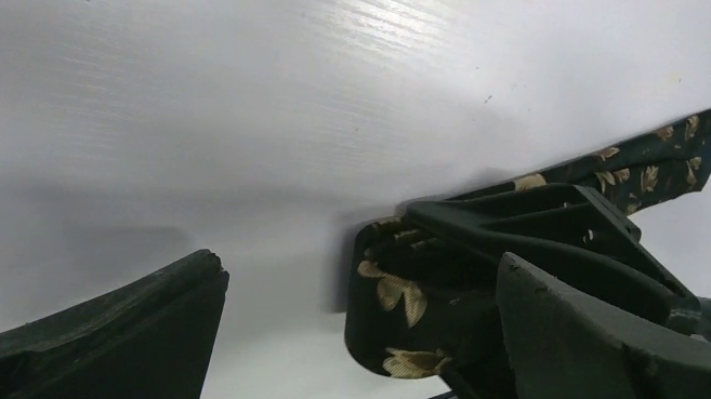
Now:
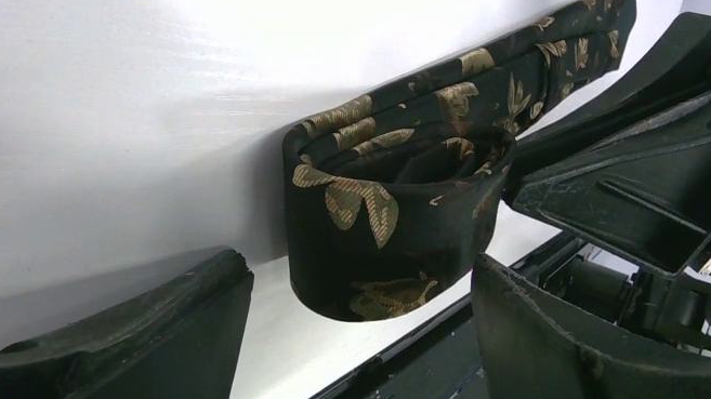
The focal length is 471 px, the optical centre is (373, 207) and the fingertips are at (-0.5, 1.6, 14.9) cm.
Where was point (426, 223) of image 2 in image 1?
[446, 316]
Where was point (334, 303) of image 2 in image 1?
[373, 360]
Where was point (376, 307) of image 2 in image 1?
[401, 368]
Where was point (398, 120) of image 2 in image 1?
[448, 229]
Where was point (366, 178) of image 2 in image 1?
[408, 277]
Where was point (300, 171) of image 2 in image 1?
[363, 265]
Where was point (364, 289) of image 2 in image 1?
[395, 354]
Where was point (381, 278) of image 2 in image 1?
[408, 348]
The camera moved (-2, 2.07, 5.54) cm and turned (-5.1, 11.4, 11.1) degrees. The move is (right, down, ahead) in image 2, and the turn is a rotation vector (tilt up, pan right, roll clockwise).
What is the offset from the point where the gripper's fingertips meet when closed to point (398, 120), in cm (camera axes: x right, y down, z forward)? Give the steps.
Match in image 1: (448, 229)
Lens distortion: small
Without the rotation = (448, 229) rotated by (5.1, -11.4, -11.1) degrees = (353, 181)
Shift in y = 181 - 120 = 61 px
Pixels from centre = 181 - 207 = -26 px
Depth = (focal length * move down - pixels from centre * move ahead) / shift = (471 * 2.07 - (-26) * 5.54) / 61 = (974.97 - (-144.04)) / 61 = 1119.01 / 61 = 18.3 cm
Right of the camera = (x - centre x) * depth / focal length = (398 - 373) * 18.3 / 471 = 1.0 cm
Down from the camera = (y - centre y) * depth / focal length = (120 - 207) * 18.3 / 471 = -3.4 cm
Offset = (right, down, depth) - fingertips = (1.0, -3.4, 18.3) - (-0.5, 1.6, 14.9) = (1.5, -5.0, 3.4) cm
Between the fingers? no
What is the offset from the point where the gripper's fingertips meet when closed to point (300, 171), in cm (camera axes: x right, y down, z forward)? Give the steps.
Match in image 1: (363, 265)
Lens distortion: small
Without the rotation = (363, 265) rotated by (5.1, -11.4, -11.1) degrees = (276, 234)
Shift in y = 234 - 171 = 63 px
Pixels from centre = 234 - 207 = 27 px
Depth = (focal length * move down - pixels from centre * move ahead) / shift = (471 * 2.07 - 27 * 5.54) / 63 = (974.97 - 149.58) / 63 = 825.39 / 63 = 13.1 cm
Right of the camera = (x - centre x) * depth / focal length = (300 - 373) * 13.1 / 471 = -2.0 cm
Down from the camera = (y - centre y) * depth / focal length = (171 - 207) * 13.1 / 471 = -1.0 cm
Offset = (right, down, depth) - fingertips = (-2.0, -1.0, 13.1) - (-0.5, 1.6, 14.9) = (-1.5, -2.6, -1.8) cm
Between the fingers? no
